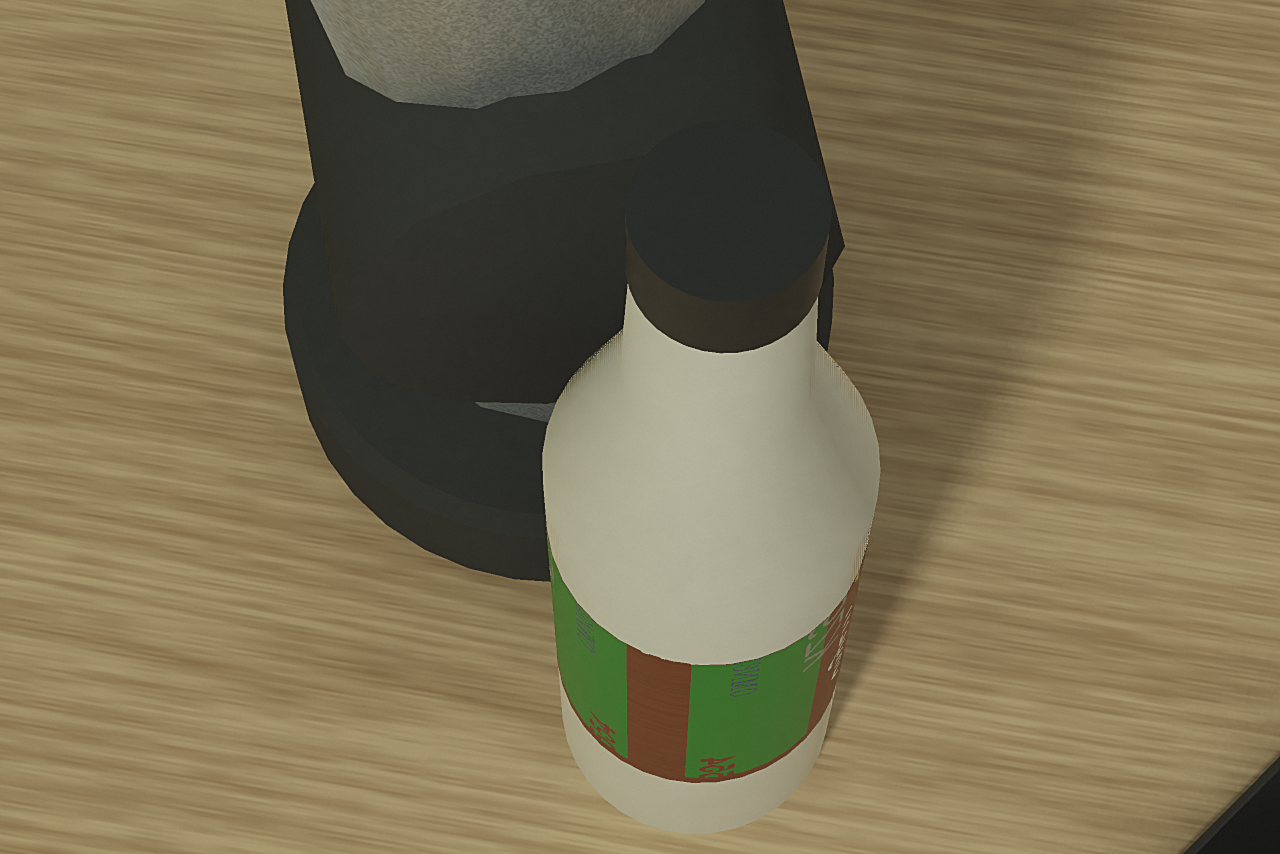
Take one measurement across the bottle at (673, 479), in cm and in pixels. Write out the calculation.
Real size ≈ 5.9 cm
Edges: (544, 488), (879, 465)
Size in the image = √((879 - 544)² + (488 - 465)²) = 336 px
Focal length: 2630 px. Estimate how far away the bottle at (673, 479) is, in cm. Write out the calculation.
Depth = focal length × real size / size in the image = 2630 × 5.9 / 336 = 46.2 cm
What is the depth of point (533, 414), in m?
0.580
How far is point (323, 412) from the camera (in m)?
0.586
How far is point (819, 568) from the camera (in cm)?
45.3
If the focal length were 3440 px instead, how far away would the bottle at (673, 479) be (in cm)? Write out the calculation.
Depth = focal length × real size / size in the image = 3440 × 5.9 / 336 = 60.4 cm
